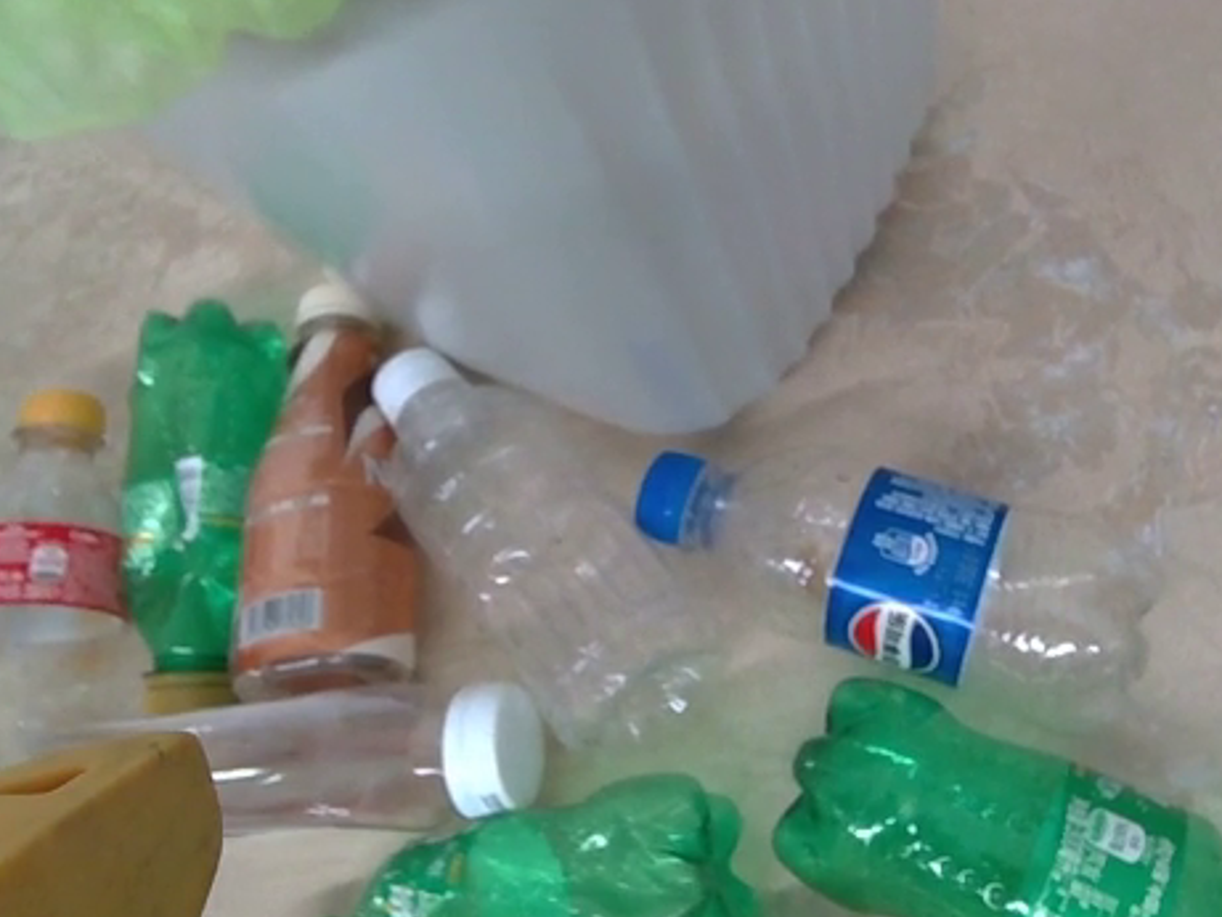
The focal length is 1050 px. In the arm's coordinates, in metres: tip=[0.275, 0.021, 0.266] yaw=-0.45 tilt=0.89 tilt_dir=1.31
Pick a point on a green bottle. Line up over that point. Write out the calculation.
Green bottle: pixel (1093, 894)
Spot straight below the gripper: (915, 832)
Error right in the image ≈ 0.042 m
Error up in the image ≈ -0.014 m
Image right, in the arm's axes = (cos(yaw), sin(yaw)) = (cos(-0.45), sin(-0.45)) = (0.900, -0.435)
Image up, in the arm's axes = (-sin(yaw), cos(yaw)) = (0.435, 0.900)
Move = error right · image right + error up · image up = 0.042 · (0.900, -0.435) + (-0.014) · (0.435, 0.900) = (0.032, -0.031) m
Target = tip + move = (0.275, 0.021) + (0.032, -0.031) = (0.307, -0.010) m
Length of the move = √(0.032² + (-0.031)²) = 0.045 m
Lined up to begin with (within 0.02 m)? 0.045 ≥ 0.02, so no
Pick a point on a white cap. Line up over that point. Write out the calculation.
White cap: pixel (494, 727)
Spot straight below the gripper: (915, 832)
Error right in the image ≈ -0.124 m
Error up in the image ≈ 0.030 m
Image right, in the arm's axes = (cos(yaw), sin(yaw)) = (cos(-0.45), sin(-0.45)) = (0.900, -0.435)
Image up, in the arm's axes = (-sin(yaw), cos(yaw)) = (0.435, 0.900)
Move = error right · image right + error up · image up = -0.124 · (0.900, -0.435) + 0.030 · (0.435, 0.900) = (-0.099, 0.081) m
Target = tip + move = (0.275, 0.021) + (-0.099, 0.081) = (0.176, 0.102) m
Length of the move = √((-0.099)² + 0.081²) = 0.128 m
Lined up to begin with (within 0.02 m)? 0.128 ≥ 0.02, so no
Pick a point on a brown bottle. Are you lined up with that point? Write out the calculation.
Brown bottle: pixel (327, 594)
Spot straight below the gripper: (915, 832)
Error right in the image ≈ -0.182 m
Error up in the image ≈ 0.070 m
Image right, in the arm's axes = (cos(yaw), sin(yaw)) = (cos(-0.45), sin(-0.45)) = (0.900, -0.435)
Image up, in the arm's axes = (-sin(yaw), cos(yaw)) = (0.435, 0.900)
Move = error right · image right + error up · image up = -0.182 · (0.900, -0.435) + 0.070 · (0.435, 0.900) = (-0.133, 0.142) m
Target = tip + move = (0.275, 0.021) + (-0.133, 0.142) = (0.142, 0.163) m
Length of the move = √((-0.133)² + 0.142²) = 0.195 m
Lined up (within 0.02 m)? 0.195 ≥ 0.02, so no
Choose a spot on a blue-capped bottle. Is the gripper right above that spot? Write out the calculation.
Blue-capped bottle: pixel (976, 594)
Spot straight below the gripper: (915, 832)
Error right in the image ≈ 0.021 m
Error up in the image ≈ 0.061 m
Image right, in the arm's axes = (cos(yaw), sin(yaw)) = (cos(-0.45), sin(-0.45)) = (0.900, -0.435)
Image up, in the arm's axes = (-sin(yaw), cos(yaw)) = (0.435, 0.900)
Move = error right · image right + error up · image up = 0.021 · (0.900, -0.435) + 0.061 · (0.435, 0.900) = (0.045, 0.046) m
Target = tip + move = (0.275, 0.021) + (0.045, 0.046) = (0.320, 0.067) m
Length of the move = √(0.045² + 0.046²) = 0.064 m
Lined up (within 0.02 m)? 0.064 ≥ 0.02, so no
